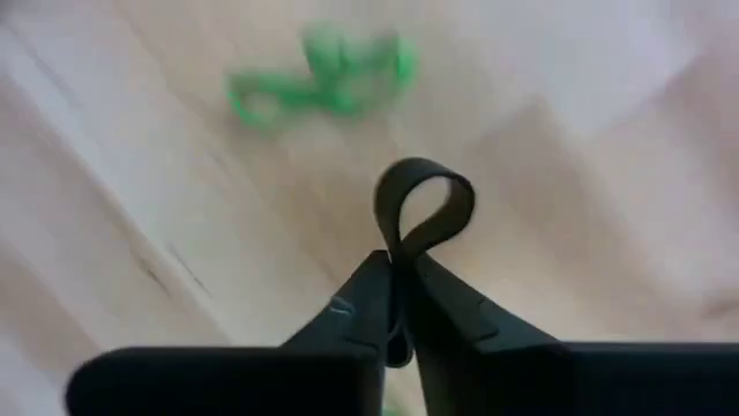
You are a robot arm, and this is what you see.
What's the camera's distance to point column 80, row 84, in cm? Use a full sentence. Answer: From the viewpoint of this photo, point column 80, row 84 is 12.5 centimetres away.
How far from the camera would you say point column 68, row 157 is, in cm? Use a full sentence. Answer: The estimated depth of point column 68, row 157 from the camera is 13.0 centimetres.
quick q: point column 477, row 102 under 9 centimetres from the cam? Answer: No
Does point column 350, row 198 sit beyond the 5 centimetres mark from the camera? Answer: Yes
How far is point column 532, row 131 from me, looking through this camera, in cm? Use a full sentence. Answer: The distance between the lens and point column 532, row 131 is 11.5 centimetres.
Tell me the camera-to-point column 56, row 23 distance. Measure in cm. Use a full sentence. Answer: Point column 56, row 23 has a depth from the camera of 12.2 centimetres.
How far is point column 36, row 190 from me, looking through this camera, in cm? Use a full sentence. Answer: Seen from the camera, point column 36, row 190 lies at a depth of 13.3 centimetres.
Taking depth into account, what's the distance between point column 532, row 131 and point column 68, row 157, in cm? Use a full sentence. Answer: The straight-line distance between point column 532, row 131 and point column 68, row 157 is 15.6 centimetres.
